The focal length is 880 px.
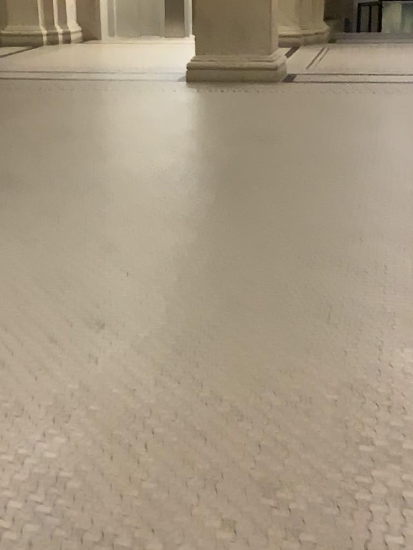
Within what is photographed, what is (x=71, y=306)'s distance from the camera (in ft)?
11.6

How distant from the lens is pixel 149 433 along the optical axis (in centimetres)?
266

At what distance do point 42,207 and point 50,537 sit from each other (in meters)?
2.82

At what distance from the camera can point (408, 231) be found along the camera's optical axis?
14.3 ft

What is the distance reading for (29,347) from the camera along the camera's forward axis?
10.5 feet

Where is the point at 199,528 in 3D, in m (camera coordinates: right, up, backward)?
(-0.02, -0.63, -2.25)

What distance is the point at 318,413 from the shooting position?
277 cm

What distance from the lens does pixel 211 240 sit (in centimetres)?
428

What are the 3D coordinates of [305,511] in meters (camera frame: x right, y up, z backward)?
(0.25, -0.60, -2.31)

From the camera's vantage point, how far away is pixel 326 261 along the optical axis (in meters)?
4.01

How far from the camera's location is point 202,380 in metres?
2.97

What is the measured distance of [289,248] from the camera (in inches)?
164

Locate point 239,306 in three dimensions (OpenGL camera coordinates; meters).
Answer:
(0.13, -0.12, -3.54)
